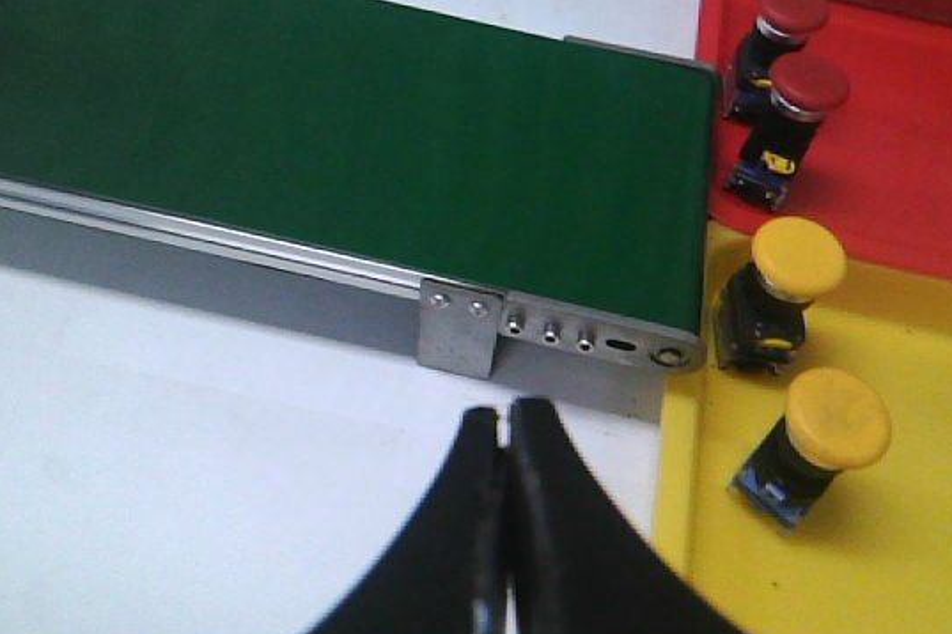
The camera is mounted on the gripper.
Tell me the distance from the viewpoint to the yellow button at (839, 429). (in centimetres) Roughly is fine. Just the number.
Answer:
31
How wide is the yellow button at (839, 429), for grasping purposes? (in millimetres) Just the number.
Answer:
36
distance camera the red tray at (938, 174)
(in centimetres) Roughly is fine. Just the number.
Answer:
48
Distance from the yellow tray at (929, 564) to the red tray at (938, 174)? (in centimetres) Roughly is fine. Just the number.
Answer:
22
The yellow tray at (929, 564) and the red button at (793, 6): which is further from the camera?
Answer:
red button
